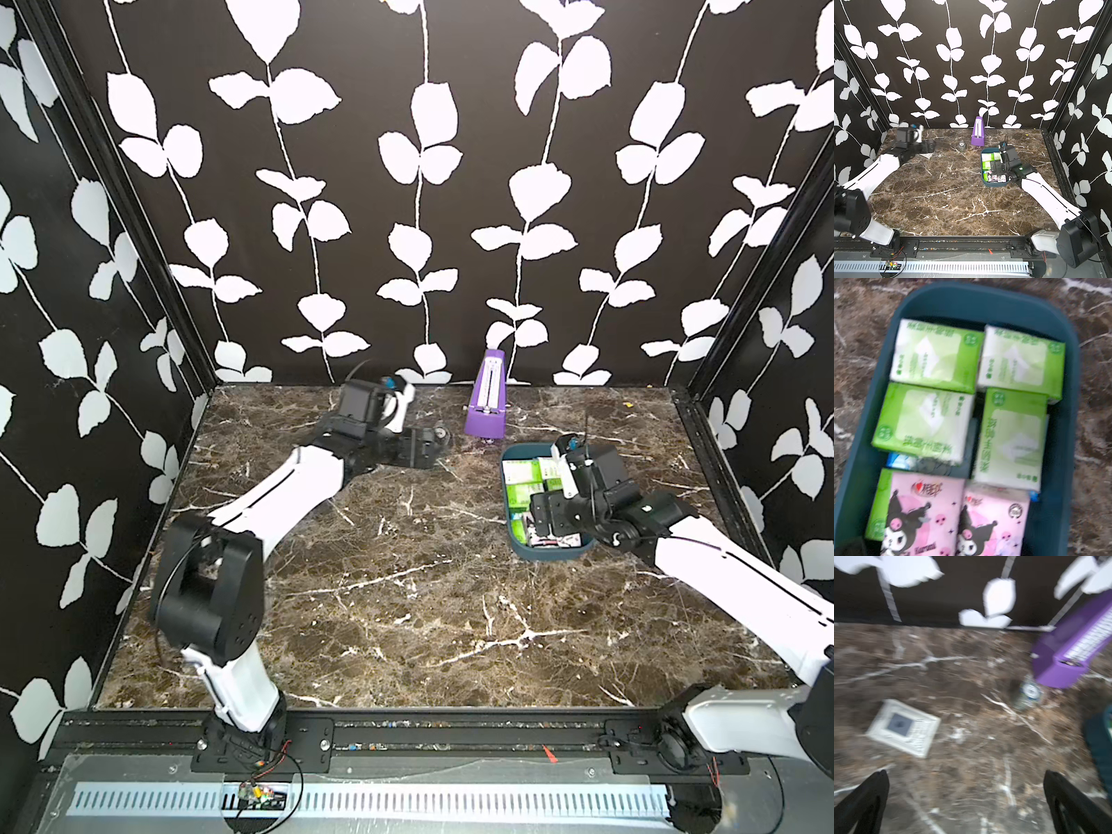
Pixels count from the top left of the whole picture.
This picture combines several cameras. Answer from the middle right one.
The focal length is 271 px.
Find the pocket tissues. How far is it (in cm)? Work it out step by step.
Pixel: (936, 354)
Opposite edges: (894, 349), (978, 363)
Apparent size = √((978 − 894)² + (363 − 349)²) = 85 px
Real size ≈ 7.2 cm
Depth = focal length × real size / apparent size = 271 × 7.2 / 85 = 23.0 cm
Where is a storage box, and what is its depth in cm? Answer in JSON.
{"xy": [848, 484], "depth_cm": 19.6}
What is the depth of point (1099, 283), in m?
0.337
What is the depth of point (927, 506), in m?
0.196
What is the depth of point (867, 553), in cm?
21.1
